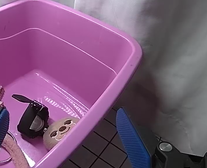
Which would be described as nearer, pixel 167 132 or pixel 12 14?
pixel 12 14

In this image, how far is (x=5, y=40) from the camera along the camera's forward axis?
29.8 centimetres

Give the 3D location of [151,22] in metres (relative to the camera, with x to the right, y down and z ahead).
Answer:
(0.074, -0.087, 0.247)

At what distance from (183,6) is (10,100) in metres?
0.372

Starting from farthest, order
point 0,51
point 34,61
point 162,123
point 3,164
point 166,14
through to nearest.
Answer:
point 34,61
point 162,123
point 0,51
point 3,164
point 166,14

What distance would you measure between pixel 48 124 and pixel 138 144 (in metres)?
0.287

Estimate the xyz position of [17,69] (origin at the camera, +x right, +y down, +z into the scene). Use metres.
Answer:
(-0.191, -0.032, 0.368)

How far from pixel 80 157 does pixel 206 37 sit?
29.9cm

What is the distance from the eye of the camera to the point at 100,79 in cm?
33.0

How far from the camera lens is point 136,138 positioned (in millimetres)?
91

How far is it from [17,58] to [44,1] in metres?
0.136

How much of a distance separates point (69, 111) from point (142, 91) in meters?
0.154

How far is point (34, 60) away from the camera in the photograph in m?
0.392

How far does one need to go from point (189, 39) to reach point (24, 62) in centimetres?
33.9

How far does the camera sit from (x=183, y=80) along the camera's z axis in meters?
0.297

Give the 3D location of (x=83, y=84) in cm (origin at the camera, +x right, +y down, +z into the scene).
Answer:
(-4.2, 0.0, 36.4)

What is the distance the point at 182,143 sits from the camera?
1.103 feet

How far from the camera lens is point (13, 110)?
336 millimetres

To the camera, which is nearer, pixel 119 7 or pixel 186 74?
pixel 119 7

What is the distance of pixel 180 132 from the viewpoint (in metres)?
0.342

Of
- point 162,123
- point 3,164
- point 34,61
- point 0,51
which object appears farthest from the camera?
point 34,61

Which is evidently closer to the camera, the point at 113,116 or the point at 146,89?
the point at 146,89

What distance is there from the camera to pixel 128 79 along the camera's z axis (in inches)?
8.18
